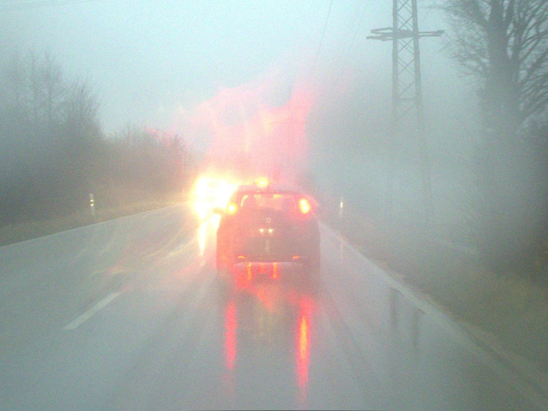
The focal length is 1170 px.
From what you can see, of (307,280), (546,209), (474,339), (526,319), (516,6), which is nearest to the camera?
(474,339)

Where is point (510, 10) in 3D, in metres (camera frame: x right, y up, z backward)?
(5.17, 4.24, -25.58)

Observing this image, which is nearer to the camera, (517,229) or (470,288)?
(470,288)

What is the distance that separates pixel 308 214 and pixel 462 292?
10.00ft

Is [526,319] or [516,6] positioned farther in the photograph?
[516,6]

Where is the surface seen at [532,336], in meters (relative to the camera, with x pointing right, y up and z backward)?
(2.46, -1.24, -11.16)

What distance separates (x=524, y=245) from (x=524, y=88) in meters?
5.44

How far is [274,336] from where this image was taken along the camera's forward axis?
1751 cm

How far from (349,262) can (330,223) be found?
666mm

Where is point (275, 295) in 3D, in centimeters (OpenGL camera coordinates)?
(2, -134, -1751)

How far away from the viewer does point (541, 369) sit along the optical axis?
9.75 metres

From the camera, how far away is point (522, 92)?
2568 centimetres

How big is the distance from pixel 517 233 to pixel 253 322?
19.2ft

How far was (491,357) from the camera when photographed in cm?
1066

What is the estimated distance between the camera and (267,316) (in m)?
17.6

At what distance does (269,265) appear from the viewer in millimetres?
17562

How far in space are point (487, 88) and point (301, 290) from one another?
9.83 metres

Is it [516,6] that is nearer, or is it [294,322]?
[294,322]

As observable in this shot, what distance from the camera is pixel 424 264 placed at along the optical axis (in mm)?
21153

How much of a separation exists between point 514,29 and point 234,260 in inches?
438

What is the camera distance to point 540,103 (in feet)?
81.7

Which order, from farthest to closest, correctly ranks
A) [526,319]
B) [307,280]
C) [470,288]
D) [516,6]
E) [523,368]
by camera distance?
[516,6] > [307,280] > [470,288] > [526,319] > [523,368]

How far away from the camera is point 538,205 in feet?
69.0
